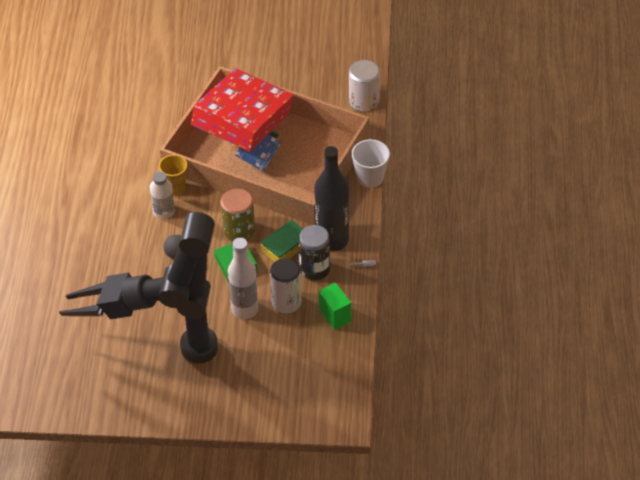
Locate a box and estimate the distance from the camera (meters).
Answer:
(334,306), 4.031 meters

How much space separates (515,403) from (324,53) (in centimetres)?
107.4

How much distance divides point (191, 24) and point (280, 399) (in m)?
1.169

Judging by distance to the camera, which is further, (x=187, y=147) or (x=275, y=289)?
(x=187, y=147)

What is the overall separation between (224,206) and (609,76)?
74.96 inches

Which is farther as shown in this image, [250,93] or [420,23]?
[420,23]

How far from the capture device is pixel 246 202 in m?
4.168

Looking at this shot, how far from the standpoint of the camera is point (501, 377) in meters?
4.962

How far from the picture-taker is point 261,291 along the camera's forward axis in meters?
4.148

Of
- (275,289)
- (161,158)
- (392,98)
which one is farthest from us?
(392,98)

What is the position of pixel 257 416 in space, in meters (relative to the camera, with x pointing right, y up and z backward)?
(-0.133, -0.376, -3.937)

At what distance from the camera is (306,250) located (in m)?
4.085

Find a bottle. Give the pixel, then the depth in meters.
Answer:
(332, 201), 4.079 meters

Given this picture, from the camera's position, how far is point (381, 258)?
5.223 meters

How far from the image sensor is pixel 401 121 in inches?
218.56

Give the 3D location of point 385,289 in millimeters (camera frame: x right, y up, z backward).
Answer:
(183, -138, -5153)

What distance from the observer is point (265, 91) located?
4.375 meters

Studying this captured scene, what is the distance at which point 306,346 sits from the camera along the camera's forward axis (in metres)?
4.051

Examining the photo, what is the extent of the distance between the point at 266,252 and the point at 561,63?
1818 mm
